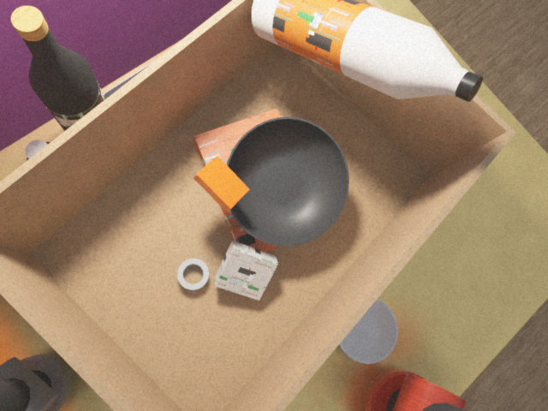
front-most of the point at (162, 181), the bottle near (56, 70):
The bottle near (56, 70).
the bottle near (56, 70)–the block near (221, 183) distance:
24.1 cm.
the block near (221, 183) z distance from camera:
61.0 cm.
point-to-point distance the point at (365, 201)–the point at (107, 386):
50.9 cm.
